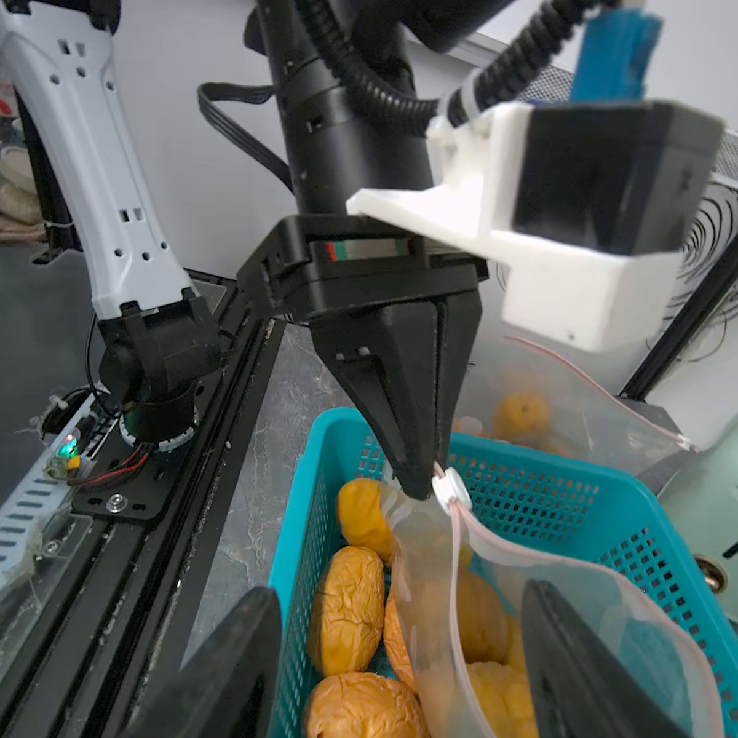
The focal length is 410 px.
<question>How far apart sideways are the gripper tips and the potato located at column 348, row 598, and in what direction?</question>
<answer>4.1 centimetres left.</answer>
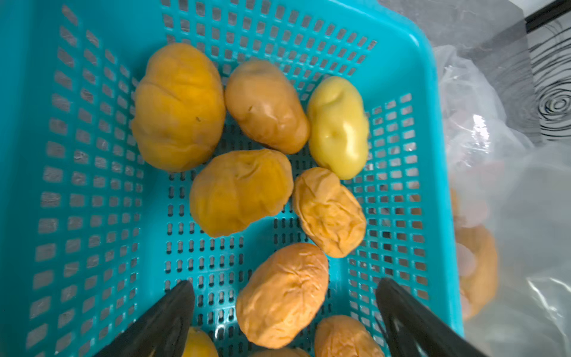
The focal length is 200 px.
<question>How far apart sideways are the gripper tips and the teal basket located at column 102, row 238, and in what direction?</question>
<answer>11.3 centimetres left.</answer>
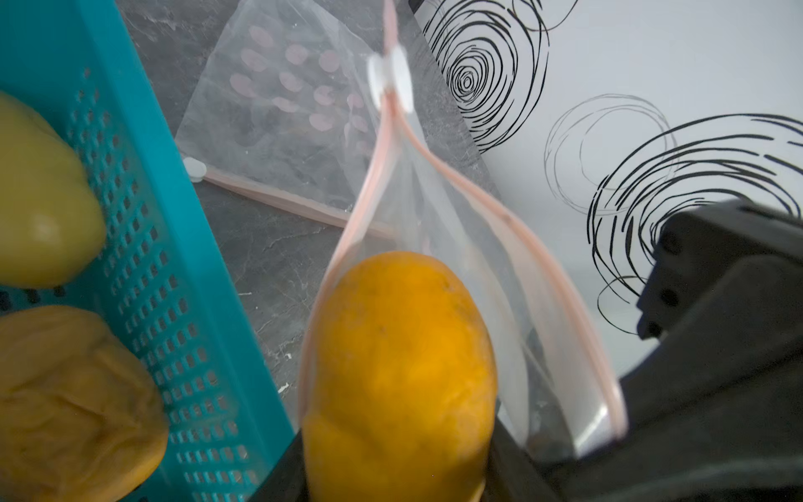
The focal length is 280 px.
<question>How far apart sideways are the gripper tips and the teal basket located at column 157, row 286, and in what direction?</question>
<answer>11.0 centimetres left.</answer>
